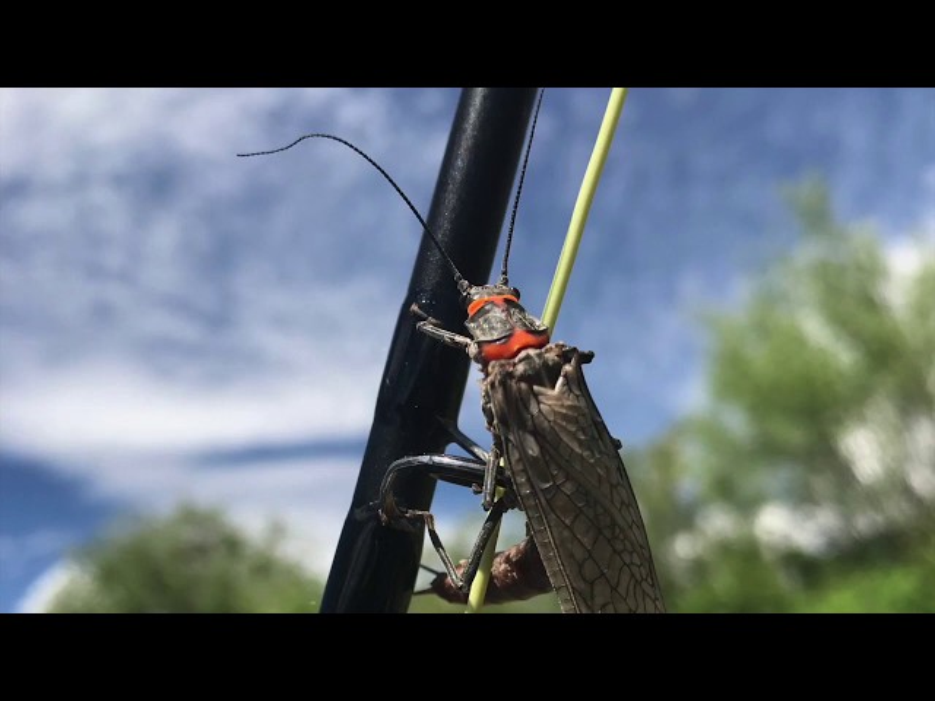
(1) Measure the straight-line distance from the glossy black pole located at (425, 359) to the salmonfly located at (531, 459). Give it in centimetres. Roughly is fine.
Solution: 2
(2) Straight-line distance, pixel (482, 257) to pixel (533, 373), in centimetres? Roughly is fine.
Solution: 2
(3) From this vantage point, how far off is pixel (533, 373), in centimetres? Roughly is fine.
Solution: 11
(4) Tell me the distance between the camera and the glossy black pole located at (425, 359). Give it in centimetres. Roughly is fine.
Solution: 9
